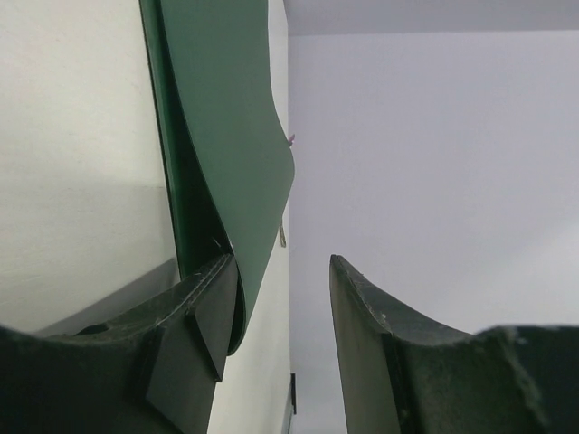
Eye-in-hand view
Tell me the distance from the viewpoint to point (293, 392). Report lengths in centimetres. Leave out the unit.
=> 80.2
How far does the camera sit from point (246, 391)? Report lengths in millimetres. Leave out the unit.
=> 302
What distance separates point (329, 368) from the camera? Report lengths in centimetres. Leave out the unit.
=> 79.4
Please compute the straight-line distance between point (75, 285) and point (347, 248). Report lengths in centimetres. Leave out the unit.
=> 70.8
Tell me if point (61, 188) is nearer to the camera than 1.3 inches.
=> nope
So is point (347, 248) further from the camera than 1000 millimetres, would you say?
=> nope
